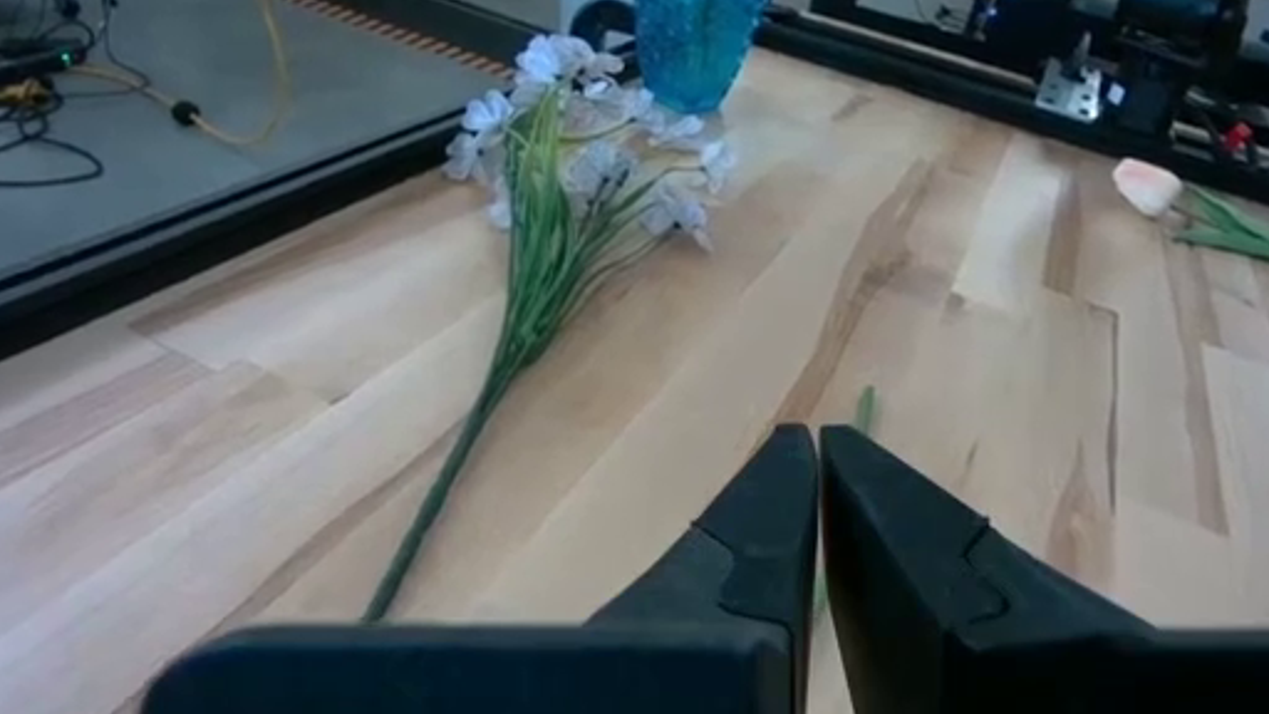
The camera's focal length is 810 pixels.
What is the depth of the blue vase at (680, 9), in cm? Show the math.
Real size ~ 8.5 cm
Edge pixels: (635, 9), (762, 9)
Apparent size = 762 - 635 = 127 px
Distance from the camera = focal length * real size / apparent size = 810 * 8.5 / 127 = 54.2 cm
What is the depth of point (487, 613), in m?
0.220
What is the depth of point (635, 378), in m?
0.315
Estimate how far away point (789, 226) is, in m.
0.452
